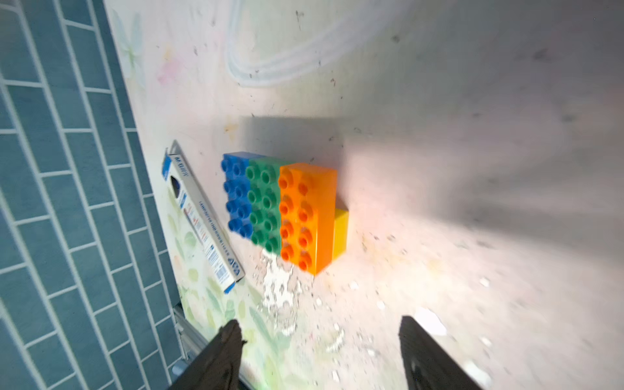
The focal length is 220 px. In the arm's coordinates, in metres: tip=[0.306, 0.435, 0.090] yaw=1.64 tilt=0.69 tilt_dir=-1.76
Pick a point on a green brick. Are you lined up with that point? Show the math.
Green brick: pixel (263, 169)
Spot straight below the gripper: (387, 249)
Gap right in the picture ~ -0.072 m
Gap up in the picture ~ 0.051 m
Picture right, in the arm's axes = (cos(yaw), sin(yaw)) = (cos(1.64), sin(1.64)) = (-0.069, 0.998)
Picture up, in the arm's axes = (-sin(yaw), cos(yaw)) = (-0.998, -0.069)
Move = gap right * picture right + gap up * picture up = -0.072 * (-0.069, 0.998) + 0.051 * (-0.998, -0.069) = (-0.046, -0.075) m
New position = tip + move = (0.306, 0.435) + (-0.046, -0.075) = (0.260, 0.360) m
Distance to move = sqrt((-0.046)**2 + (-0.075)**2) = 0.088 m
Lined up (within 0.02 m)? 0.088 >= 0.02, so no
